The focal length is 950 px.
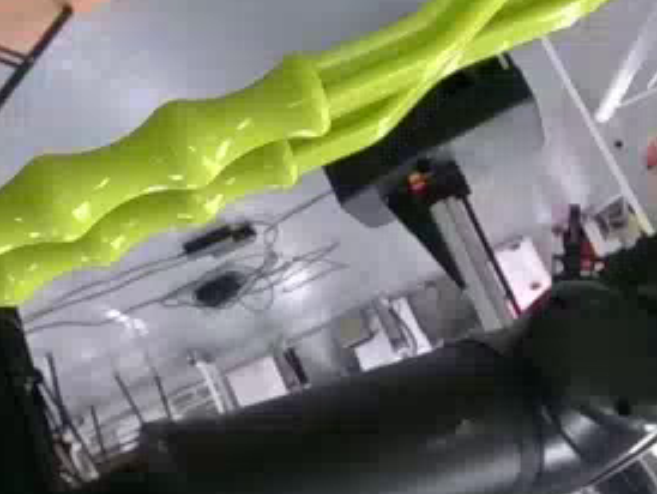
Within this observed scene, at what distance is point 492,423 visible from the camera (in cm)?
40.1

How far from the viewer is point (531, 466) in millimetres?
408

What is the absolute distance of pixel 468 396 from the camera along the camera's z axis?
1.328 feet

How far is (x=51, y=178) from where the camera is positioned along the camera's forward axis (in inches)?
6.65

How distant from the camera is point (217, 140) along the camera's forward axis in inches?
6.89

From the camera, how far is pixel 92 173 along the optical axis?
0.170 metres

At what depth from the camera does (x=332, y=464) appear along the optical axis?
372mm

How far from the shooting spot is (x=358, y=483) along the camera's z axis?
0.373 m
